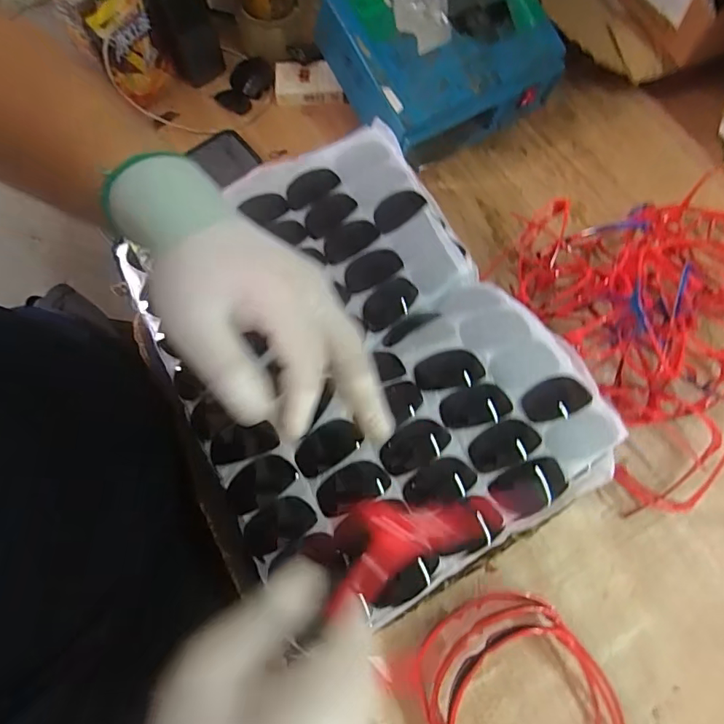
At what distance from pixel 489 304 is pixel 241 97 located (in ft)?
1.580

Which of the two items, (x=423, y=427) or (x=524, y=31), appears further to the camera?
(x=524, y=31)

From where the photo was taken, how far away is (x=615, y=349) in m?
0.509

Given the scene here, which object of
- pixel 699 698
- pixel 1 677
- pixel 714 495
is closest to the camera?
pixel 1 677

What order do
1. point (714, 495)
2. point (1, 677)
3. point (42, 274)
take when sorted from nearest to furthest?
point (1, 677)
point (714, 495)
point (42, 274)

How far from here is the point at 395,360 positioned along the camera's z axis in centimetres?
41.4

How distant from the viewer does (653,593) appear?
0.453 m

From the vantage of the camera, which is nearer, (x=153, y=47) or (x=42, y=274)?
(x=153, y=47)

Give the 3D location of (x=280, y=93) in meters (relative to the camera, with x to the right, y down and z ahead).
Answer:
(-0.107, -0.353, 0.649)

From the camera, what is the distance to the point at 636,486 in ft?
1.575

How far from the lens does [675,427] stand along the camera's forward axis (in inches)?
20.14

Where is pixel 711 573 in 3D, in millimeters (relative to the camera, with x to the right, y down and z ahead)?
(321, 195, 456)

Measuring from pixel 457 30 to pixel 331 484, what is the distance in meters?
0.521

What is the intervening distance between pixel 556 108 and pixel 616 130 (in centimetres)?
8.6

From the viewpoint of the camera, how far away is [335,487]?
14.82 inches

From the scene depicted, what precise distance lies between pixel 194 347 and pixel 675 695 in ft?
1.605

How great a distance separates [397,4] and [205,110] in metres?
0.282

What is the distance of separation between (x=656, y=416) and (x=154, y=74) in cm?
71.3

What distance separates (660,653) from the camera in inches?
17.15

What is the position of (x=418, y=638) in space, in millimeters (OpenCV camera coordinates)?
(49, 242, 438)

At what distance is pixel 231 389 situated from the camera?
9.39 inches

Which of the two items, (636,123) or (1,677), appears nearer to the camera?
(1,677)

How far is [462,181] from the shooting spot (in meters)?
0.614
